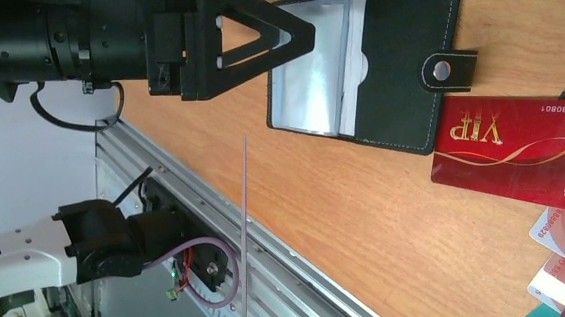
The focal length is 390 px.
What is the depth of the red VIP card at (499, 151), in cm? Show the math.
Physical size ~ 5.3 cm
Endpoints: (497, 194), (502, 98)
Size in the image = sqrt((502 - 497)**2 + (194 - 98)**2) = 96 px
Distance from the camera = focal length * physical size / size in the image = 390 * 5.3 / 96 = 21.5 cm
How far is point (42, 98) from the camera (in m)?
0.634
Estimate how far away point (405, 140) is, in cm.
25.4
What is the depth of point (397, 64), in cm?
24.9
